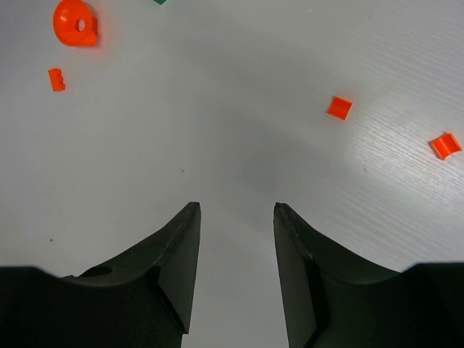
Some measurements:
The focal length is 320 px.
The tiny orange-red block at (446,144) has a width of 1.8cm.
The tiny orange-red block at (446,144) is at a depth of 25.5cm.
